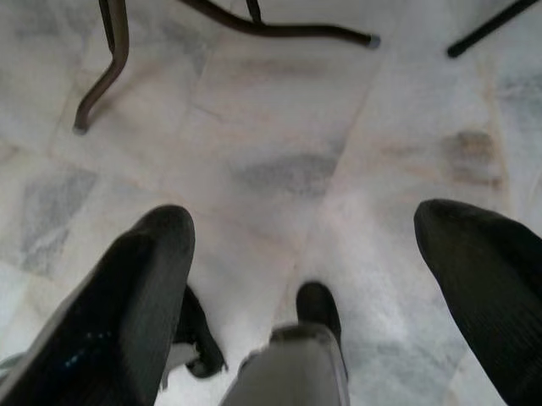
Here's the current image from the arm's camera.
What's the front-to-back distance from point [492, 375] to point [461, 63], relative to the camera, in meters? Number only.
=> 0.548
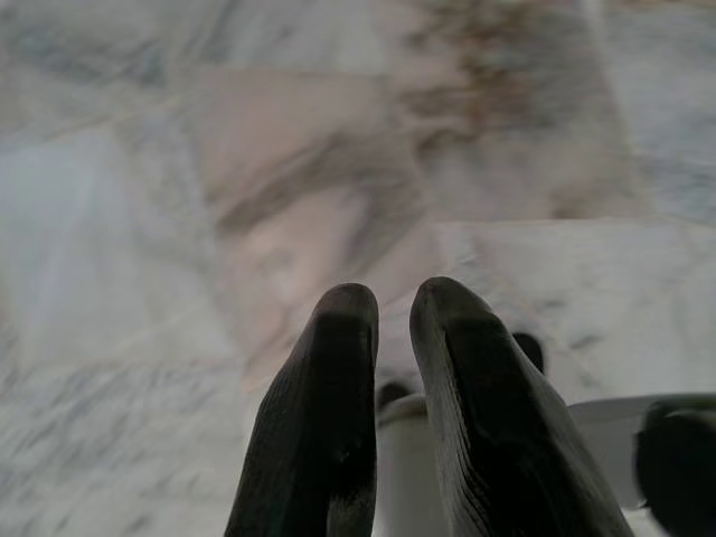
What's the front-to-back distance from point [557, 367] to point [482, 34], relative to the camera, in meters? Number only.
=> 0.171
